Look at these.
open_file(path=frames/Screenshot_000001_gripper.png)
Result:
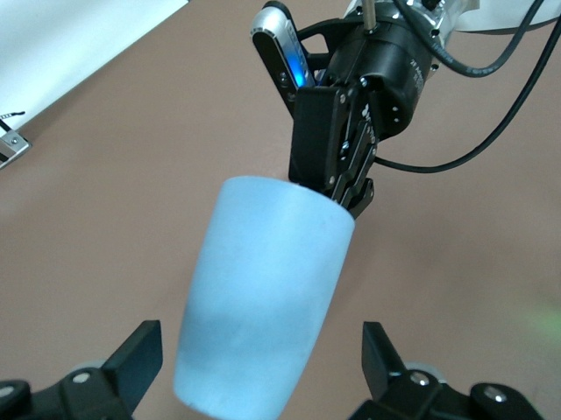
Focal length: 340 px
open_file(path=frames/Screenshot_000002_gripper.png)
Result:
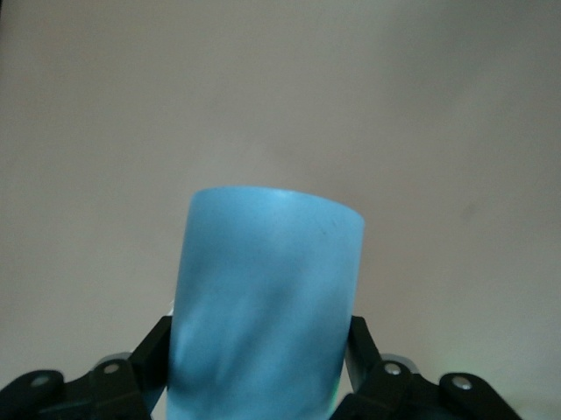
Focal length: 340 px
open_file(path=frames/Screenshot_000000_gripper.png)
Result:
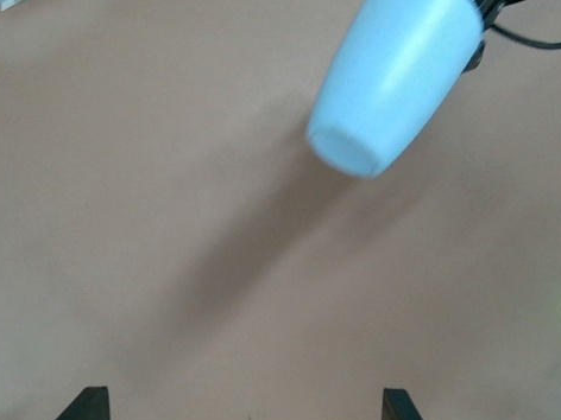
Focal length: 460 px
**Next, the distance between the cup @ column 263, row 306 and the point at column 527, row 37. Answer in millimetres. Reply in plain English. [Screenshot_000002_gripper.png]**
The direct distance between the cup @ column 263, row 306 and the point at column 527, row 37 works out to 431 mm.

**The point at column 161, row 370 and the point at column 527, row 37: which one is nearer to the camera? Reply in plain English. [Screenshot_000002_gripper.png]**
Between the point at column 161, row 370 and the point at column 527, row 37, the lens is nearest to the point at column 161, row 370.

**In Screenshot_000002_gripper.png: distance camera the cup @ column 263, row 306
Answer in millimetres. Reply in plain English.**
Along the camera's viewing axis, the cup @ column 263, row 306 is 128 mm out.

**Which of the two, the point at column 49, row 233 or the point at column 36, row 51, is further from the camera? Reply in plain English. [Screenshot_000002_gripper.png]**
Seen from the camera, of the point at column 49, row 233 and the point at column 36, row 51 the further one is the point at column 49, row 233.

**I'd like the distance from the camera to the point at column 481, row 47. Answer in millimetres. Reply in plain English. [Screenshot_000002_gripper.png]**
The point at column 481, row 47 sits 380 mm from the camera.

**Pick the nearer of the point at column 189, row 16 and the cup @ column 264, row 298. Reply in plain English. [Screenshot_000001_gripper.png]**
Of the cup @ column 264, row 298 and the point at column 189, row 16, the one nearer the lens is the cup @ column 264, row 298.

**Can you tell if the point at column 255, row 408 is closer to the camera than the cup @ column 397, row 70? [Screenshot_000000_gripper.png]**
no

